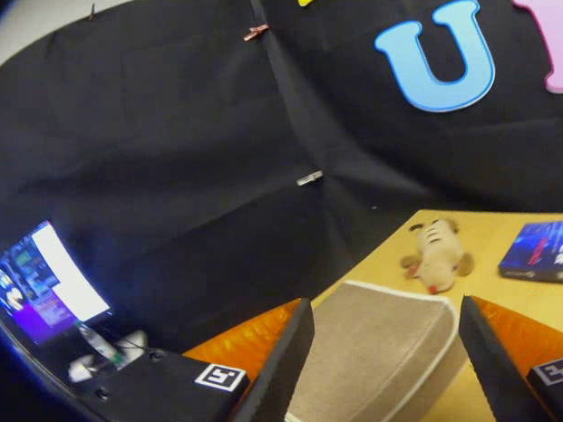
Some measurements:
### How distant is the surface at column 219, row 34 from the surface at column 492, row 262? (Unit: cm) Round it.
140 centimeters

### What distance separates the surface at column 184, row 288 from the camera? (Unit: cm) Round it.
108 centimeters

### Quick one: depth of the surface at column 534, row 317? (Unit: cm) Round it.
33 centimeters

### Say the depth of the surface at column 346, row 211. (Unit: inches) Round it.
50 inches

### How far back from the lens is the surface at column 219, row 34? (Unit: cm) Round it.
110 centimeters

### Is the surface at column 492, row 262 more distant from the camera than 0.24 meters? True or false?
true

